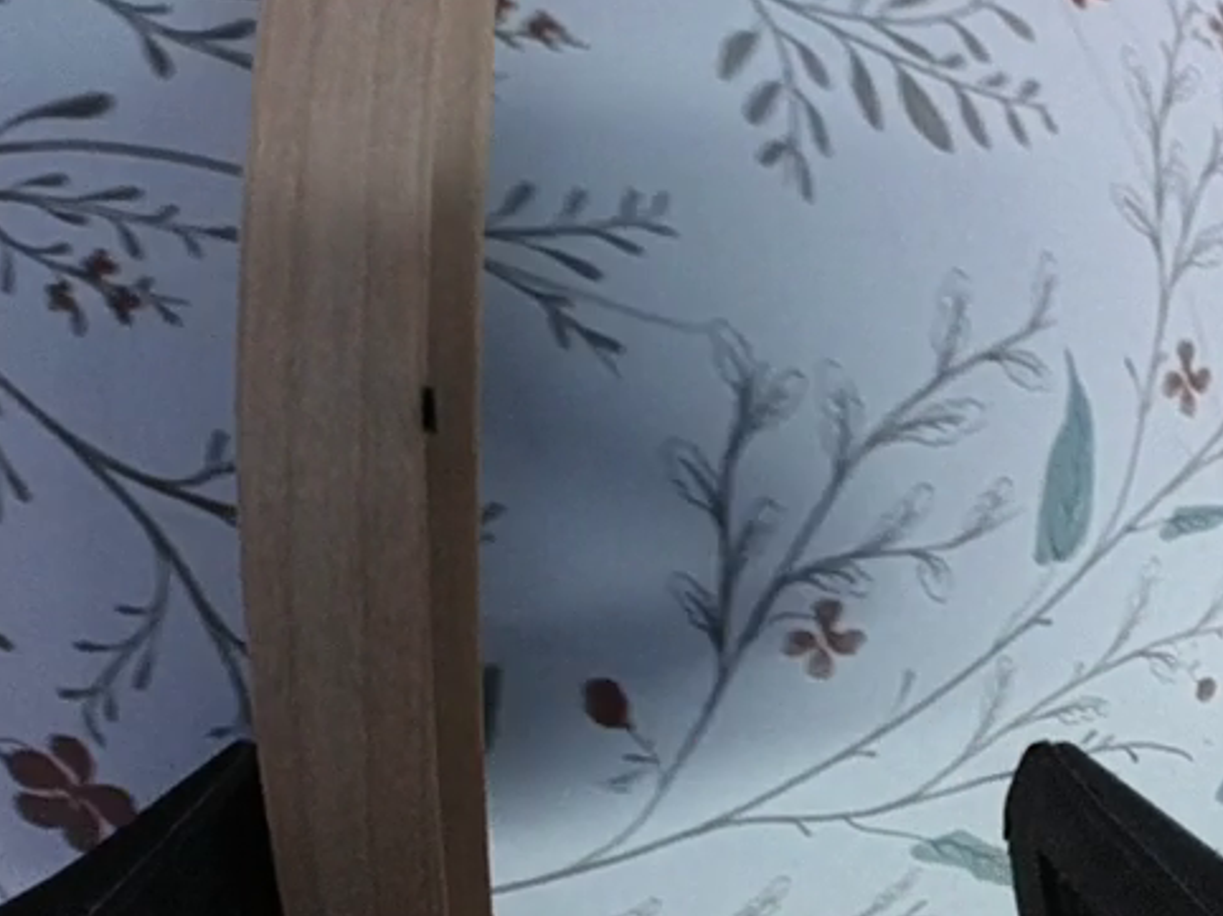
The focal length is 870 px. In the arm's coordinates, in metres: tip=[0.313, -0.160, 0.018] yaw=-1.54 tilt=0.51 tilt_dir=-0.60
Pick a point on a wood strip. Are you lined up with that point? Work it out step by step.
Wood strip: at (379, 8)
Spot straight below the gripper: (610, 739)
Gap right in the image ≈ -0.028 m
Gap up in the image ≈ 0.083 m
Image right, in the arm's axes = (cos(yaw), sin(yaw)) = (cos(-1.54), sin(-1.54)) = (0.031, -1.000)
Image up, in the arm's axes = (-sin(yaw), cos(yaw)) = (1.000, 0.031)
Move = gap right × image right + gap up × image up = -0.028 × (0.031, -1.000) + 0.083 × (1.000, 0.031) = (0.082, 0.031) m
Target = tip + move = (0.313, -0.160) + (0.082, 0.031) = (0.395, -0.129) m
Length of the move = √(0.082² + 0.031²) = 0.088 m
Lined up (within 0.02 m)? 0.088 ≥ 0.02, so no
